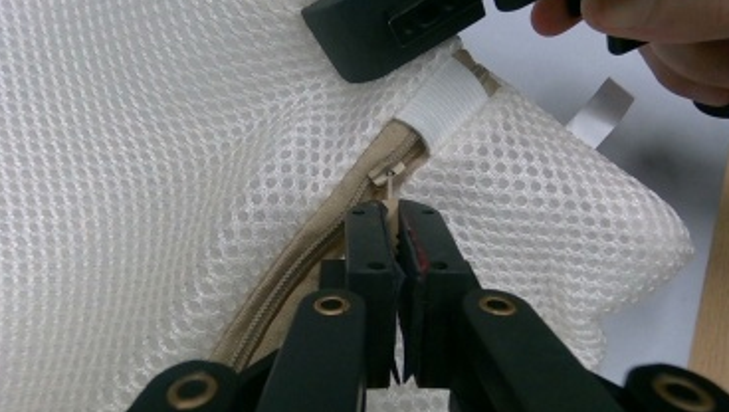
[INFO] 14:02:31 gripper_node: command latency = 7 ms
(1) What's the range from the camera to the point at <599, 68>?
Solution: 23.4 centimeters
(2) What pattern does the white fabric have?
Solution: Small mesh-like holes
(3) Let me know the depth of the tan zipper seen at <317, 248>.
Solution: 11.8 centimeters
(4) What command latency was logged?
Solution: 7 ms
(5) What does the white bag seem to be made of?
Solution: Synthetic mesh fabric
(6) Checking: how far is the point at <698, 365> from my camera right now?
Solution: 17.1 centimeters
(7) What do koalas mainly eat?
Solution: Eucalyptus leaves
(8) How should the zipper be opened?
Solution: Grip the pull and slide gently along the track
